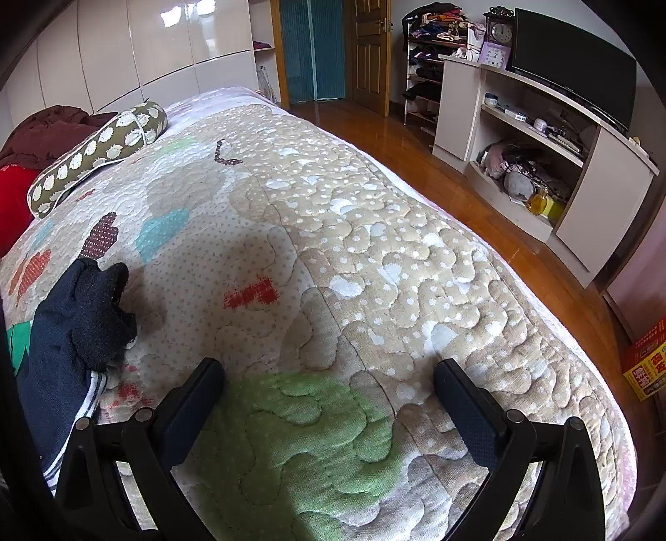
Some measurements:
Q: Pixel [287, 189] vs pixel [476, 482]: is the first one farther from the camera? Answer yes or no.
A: yes
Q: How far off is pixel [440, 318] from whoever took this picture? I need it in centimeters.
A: 11.0 centimetres
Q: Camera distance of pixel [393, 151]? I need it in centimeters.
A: 141.5 centimetres
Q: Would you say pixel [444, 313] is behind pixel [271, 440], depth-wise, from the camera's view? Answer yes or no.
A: yes
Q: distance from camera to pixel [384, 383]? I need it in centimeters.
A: 9.4 centimetres
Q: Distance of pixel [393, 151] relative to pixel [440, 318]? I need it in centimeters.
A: 160.5 centimetres
